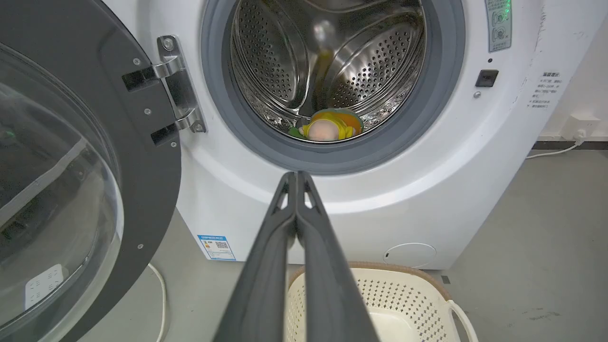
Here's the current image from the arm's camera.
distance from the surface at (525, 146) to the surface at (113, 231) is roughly 53.6 cm
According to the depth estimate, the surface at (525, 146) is 32.2 cm from the camera.
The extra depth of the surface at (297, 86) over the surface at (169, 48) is 36.1 cm.
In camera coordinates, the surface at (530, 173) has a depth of 81.5 cm.
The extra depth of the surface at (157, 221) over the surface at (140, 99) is 7.1 cm.
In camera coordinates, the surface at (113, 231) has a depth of 23.7 cm.
